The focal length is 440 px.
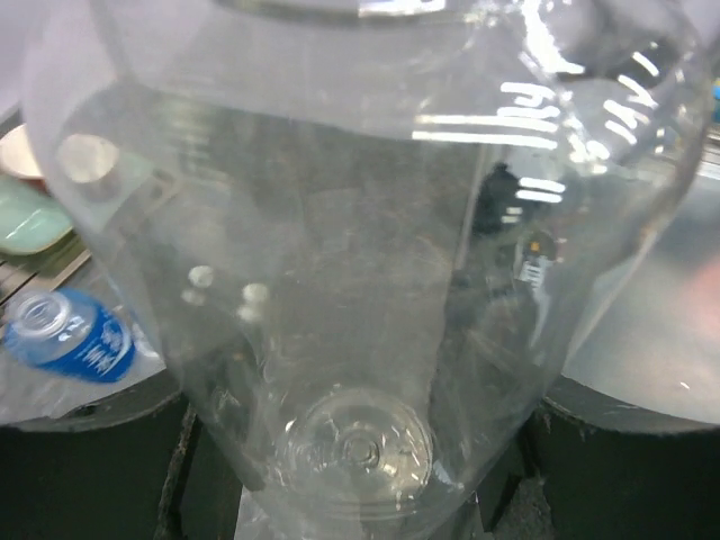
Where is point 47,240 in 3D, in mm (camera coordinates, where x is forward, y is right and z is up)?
(531, -388, 39)

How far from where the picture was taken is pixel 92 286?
523mm

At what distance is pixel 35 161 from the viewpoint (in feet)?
1.783

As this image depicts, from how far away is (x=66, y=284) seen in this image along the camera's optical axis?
51.9 cm

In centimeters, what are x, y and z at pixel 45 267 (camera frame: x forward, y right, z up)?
(52.7, -38.8, 0.6)

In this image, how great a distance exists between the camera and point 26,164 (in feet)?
1.767

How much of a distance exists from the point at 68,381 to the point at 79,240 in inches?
7.44

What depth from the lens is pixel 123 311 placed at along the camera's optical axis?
1.666 ft

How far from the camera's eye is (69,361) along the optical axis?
309 millimetres

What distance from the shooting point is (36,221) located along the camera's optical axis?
547 mm

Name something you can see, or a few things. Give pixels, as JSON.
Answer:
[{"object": "bottle", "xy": [360, 224]}]

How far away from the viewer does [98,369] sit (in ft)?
1.089

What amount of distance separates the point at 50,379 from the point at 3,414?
4.7 centimetres
